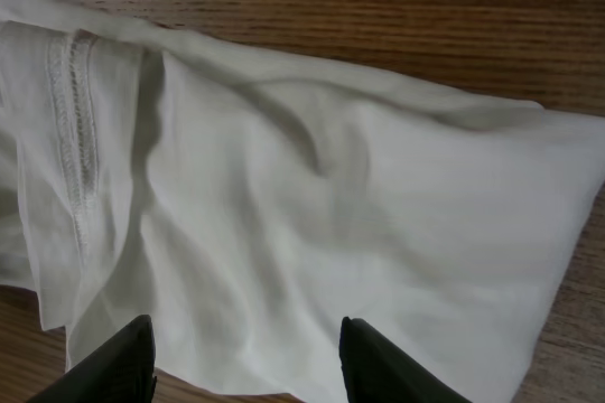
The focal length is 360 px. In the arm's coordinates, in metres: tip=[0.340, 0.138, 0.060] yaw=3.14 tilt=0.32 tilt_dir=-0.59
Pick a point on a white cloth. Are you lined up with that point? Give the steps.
White cloth: at (267, 191)
Where the gripper would land: (294, 249)
Error right in the image ~ -0.012 m
Error up in the image ~ 0.023 m
Image right, in the arm's axes = (cos(yaw), sin(yaw)) = (cos(3.14), sin(3.14)) = (-1.000, 0.002)
Image up, in the arm's axes = (-sin(yaw), cos(yaw)) = (-0.002, -1.000)
Move = error right * image right + error up * image up = -0.012 * (-1.000, 0.002) + 0.023 * (-0.002, -1.000) = (0.012, -0.023) m
New position = tip + move = (0.340, 0.138) + (0.012, -0.023) = (0.352, 0.115) m
Distance to move = sqrt(0.012**2 + (-0.023)**2) = 0.026 m
Lined up (within 0.02 m)? 0.026 >= 0.02, so no
